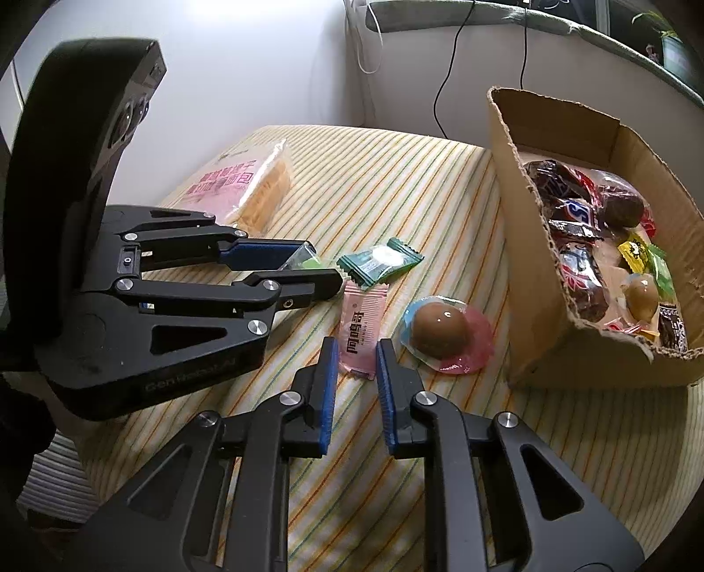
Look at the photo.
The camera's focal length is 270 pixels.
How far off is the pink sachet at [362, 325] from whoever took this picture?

0.128 meters

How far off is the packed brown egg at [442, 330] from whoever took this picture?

0.114 meters

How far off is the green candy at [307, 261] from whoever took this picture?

0.158 meters

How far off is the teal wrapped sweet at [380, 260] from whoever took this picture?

0.150 meters

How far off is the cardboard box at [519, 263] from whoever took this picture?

0.113 meters

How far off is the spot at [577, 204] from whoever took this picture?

0.103 meters

